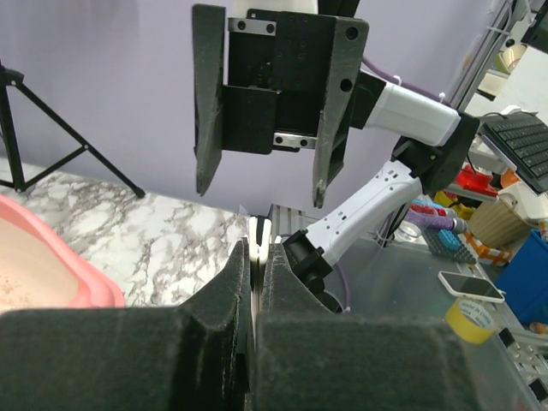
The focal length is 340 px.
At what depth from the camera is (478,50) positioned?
24.55 inches

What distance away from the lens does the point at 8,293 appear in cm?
49.2

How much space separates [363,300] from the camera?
681mm

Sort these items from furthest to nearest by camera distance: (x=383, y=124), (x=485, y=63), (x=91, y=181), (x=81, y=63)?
(x=91, y=181), (x=81, y=63), (x=485, y=63), (x=383, y=124)

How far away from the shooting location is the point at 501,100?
252.7 centimetres

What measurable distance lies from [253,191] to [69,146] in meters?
0.448

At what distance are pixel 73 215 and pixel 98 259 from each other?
0.139 metres

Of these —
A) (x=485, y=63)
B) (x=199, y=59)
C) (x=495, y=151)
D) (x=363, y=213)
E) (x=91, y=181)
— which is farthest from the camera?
(x=91, y=181)

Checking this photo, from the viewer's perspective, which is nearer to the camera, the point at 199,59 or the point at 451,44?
the point at 199,59

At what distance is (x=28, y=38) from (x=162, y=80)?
26.5 cm

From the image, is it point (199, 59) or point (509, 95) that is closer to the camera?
point (199, 59)

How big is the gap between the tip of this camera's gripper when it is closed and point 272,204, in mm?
721

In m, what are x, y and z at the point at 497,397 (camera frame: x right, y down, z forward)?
(0.383, 0.325, 0.573)

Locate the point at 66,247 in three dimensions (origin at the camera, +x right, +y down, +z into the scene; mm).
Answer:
(-281, 50, 445)

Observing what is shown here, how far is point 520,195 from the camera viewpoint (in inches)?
90.26

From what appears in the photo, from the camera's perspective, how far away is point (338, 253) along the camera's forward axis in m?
0.533

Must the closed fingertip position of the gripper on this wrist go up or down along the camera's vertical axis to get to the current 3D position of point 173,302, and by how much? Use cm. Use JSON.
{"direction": "down", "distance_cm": 13.8}

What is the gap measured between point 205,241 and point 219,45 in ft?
1.741

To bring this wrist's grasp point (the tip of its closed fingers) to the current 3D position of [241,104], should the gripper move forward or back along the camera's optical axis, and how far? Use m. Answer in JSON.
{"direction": "forward", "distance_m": 0.099}

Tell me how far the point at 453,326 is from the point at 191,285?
524mm

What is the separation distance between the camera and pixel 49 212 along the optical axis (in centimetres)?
65.1

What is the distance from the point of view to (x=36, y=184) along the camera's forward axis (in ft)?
2.321

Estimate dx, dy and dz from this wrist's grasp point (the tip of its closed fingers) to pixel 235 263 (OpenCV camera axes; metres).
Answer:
(-0.008, 0.000, -0.033)

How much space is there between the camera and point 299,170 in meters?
0.814

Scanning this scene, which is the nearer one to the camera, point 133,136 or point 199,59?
point 199,59

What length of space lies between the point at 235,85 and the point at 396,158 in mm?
359

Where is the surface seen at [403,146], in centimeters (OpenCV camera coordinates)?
(20.1, -9.9, 52.8)
